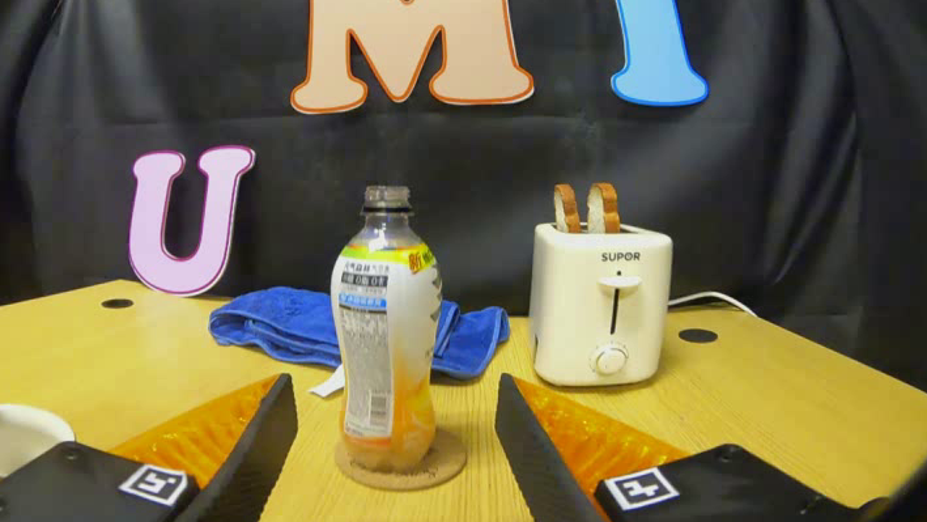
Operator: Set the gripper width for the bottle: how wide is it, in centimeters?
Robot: approx. 5.7 cm
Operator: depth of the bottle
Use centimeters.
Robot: approx. 21.6 cm
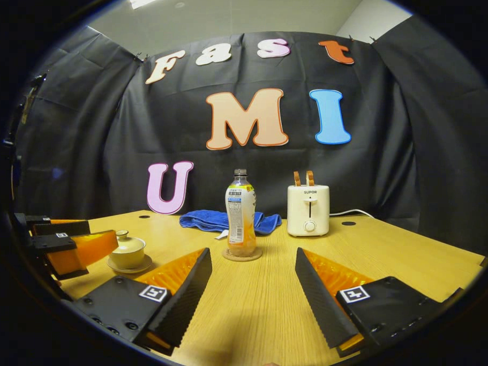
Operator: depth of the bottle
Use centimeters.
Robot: approx. 34.5 cm
